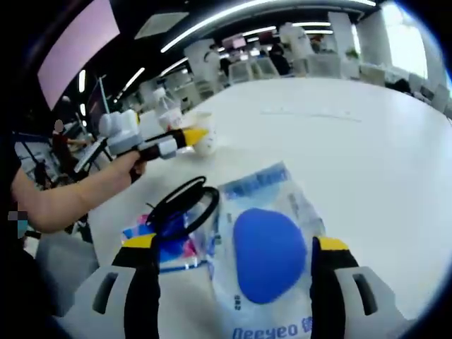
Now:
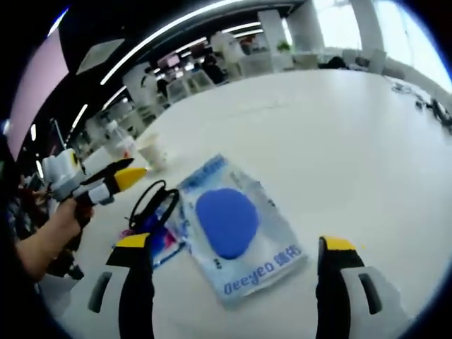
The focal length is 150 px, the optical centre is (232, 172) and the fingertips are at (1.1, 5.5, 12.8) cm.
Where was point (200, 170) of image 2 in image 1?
[254, 177]
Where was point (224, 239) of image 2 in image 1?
[255, 278]
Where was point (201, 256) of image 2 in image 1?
[221, 287]
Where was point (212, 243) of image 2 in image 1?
[238, 276]
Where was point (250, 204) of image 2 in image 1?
[301, 244]
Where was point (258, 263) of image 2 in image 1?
[283, 320]
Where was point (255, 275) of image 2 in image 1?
[273, 333]
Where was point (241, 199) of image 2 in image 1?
[292, 233]
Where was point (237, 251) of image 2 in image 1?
[264, 298]
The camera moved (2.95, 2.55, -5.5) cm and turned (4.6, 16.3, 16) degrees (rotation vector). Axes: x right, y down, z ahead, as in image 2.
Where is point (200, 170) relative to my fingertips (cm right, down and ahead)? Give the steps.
In image 1: (254, 177)
Lens distortion: small
Without the rotation = (254, 177) rotated by (-4.6, -16.3, -16) degrees = (214, 189)
Shift in y = 189 - 170 = 19 px
Pixels from centre = 189 - 172 = 17 px
Depth = (focal length * move down - pixels from centre * move ahead) / shift = (150 * 2.55 - 17 * (-5.5)) / 19 = (382.5 - (-93.5)) / 19 = 476 / 19 = 25.1 cm
Right of the camera = (x - centre x) * depth / focal length = (200 - 232) * 25.1 / 150 = -5.4 cm
Down from the camera = (y - centre y) * depth / focal length = (170 - 172) * 25.1 / 150 = -0.3 cm
From the fingertips = (right, down, depth) - fingertips = (-5.4, -0.3, 25.1) - (1.1, 5.5, 12.8) = (-6.5, -5.8, 12.3) cm
If I closed now, would that point be between the fingertips? no
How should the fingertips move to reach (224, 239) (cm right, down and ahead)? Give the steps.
In image 1: (255, 278)
Lens distortion: too large to triangulate
Depth by eye: about 16.7 cm
Right of the camera: about -0.9 cm
Down from the camera: about 8.1 cm
From the fingertips = (right, down, depth) - fingertips = (-0.9, 8.1, 16.7) - (1.1, 5.5, 12.8) = (-2.0, 2.6, 3.9) cm
If I closed now, would that point be between the fingertips? no
